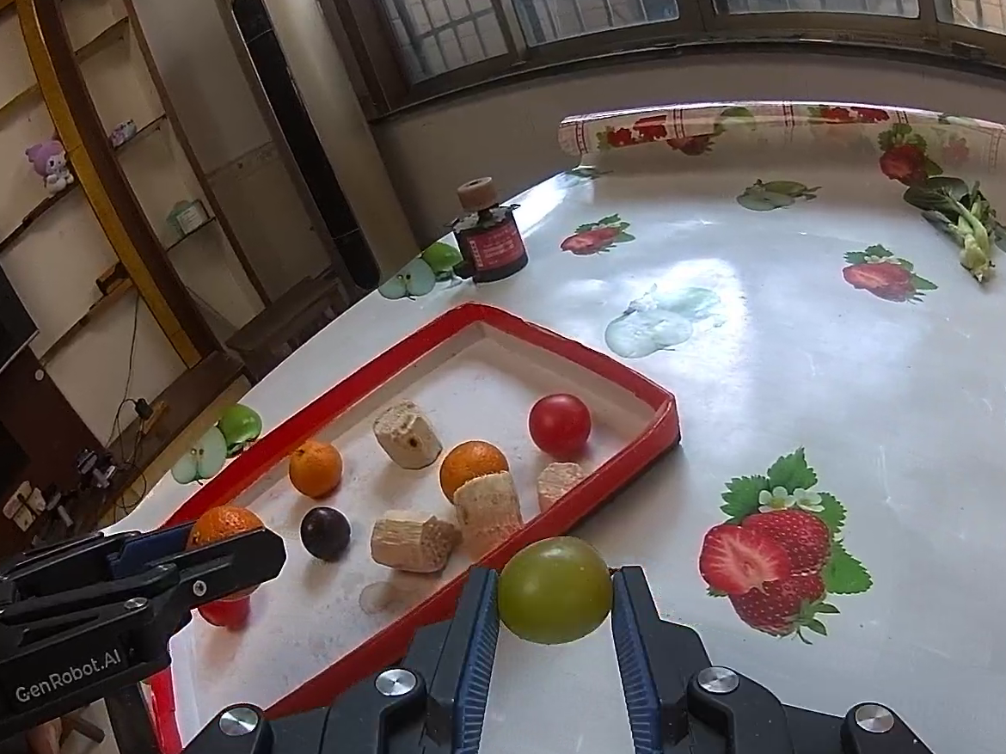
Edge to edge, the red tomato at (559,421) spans 3.3 centimeters.
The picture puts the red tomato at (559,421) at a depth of 26.3 centimeters.
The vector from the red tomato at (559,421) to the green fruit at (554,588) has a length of 15.5 centimeters.
